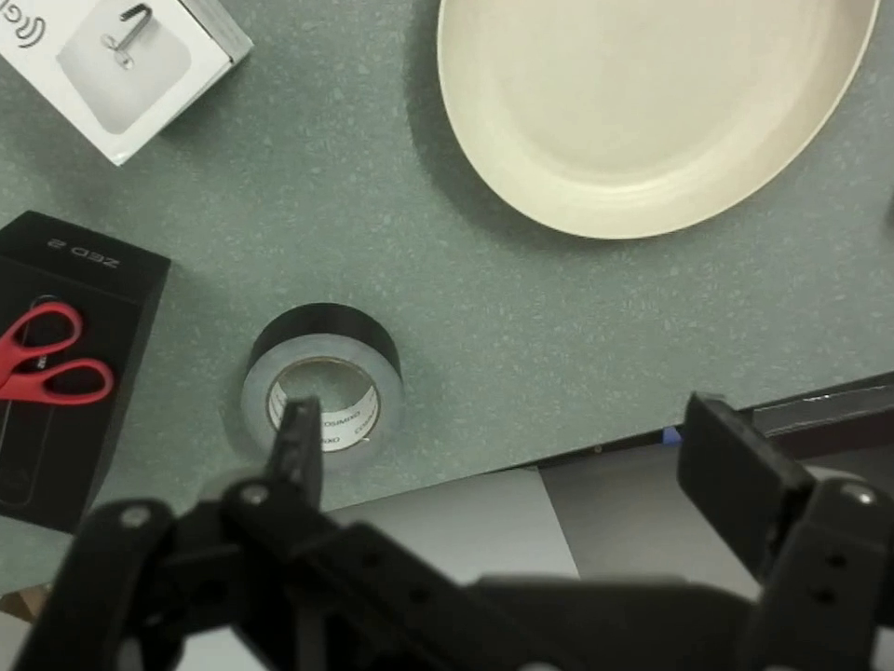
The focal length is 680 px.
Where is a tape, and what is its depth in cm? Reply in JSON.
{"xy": [326, 321], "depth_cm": 47.8}
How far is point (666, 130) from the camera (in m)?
0.45
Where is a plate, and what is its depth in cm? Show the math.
Pixel: (642, 205)
Edges: (448, 119), (828, 119)
Span in pixels = 828 - 448 = 380 px
Real span ≈ 23.6 cm
Depth = focal length × real span / span in pixels = 680 × 23.6 / 380 = 42.2 cm
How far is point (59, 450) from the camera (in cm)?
46.7
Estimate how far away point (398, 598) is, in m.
0.08
